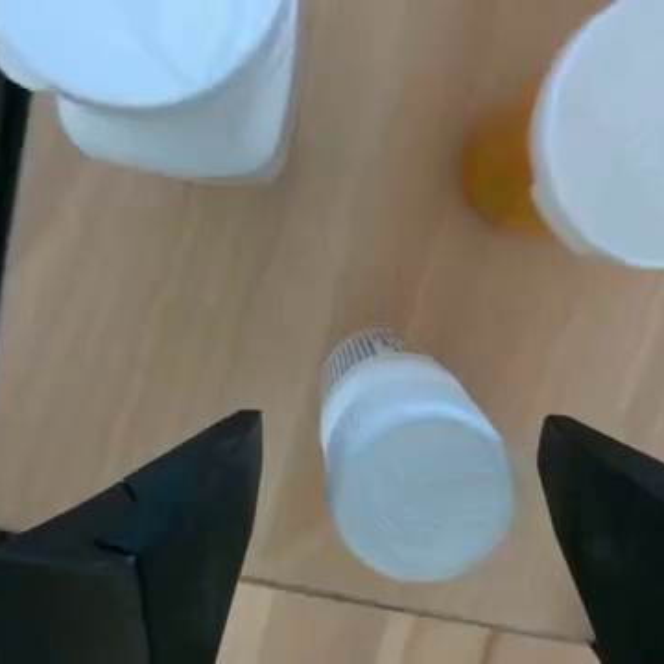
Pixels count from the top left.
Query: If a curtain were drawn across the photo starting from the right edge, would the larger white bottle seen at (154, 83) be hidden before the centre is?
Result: no
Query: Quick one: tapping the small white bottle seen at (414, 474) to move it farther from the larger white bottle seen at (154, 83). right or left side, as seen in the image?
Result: left
